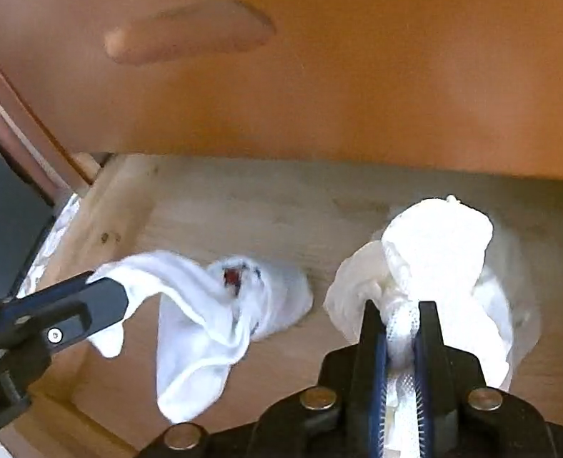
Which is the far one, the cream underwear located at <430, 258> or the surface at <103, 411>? surface at <103, 411>
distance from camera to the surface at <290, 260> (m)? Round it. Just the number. 0.30
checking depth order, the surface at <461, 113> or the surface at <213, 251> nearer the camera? surface at <461, 113>
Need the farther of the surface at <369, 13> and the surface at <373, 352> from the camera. surface at <369, 13>
